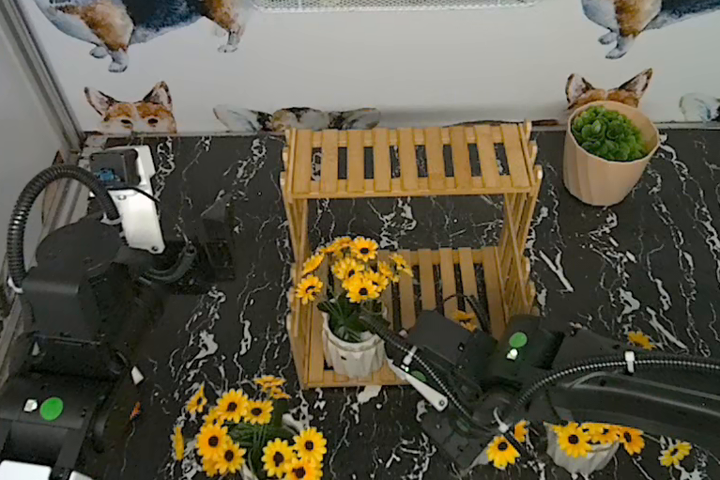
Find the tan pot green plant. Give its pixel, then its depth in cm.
(608, 146), 106.4 cm
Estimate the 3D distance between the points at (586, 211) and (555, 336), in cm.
57.1
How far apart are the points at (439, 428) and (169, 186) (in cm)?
66.4
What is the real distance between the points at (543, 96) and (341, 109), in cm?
35.7
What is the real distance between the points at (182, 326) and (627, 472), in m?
0.622
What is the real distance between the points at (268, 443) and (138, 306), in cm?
27.2
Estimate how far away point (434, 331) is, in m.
0.643
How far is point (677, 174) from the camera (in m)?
1.187
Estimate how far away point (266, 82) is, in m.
1.210
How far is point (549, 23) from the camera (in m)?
1.116
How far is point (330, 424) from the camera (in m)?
0.909
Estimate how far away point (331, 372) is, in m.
0.925
